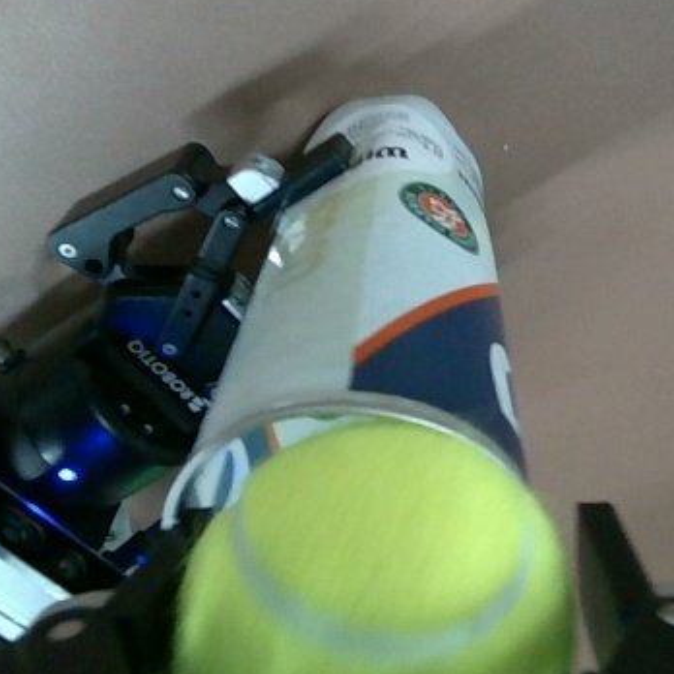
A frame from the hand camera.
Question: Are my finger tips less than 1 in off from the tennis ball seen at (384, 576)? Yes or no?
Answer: no

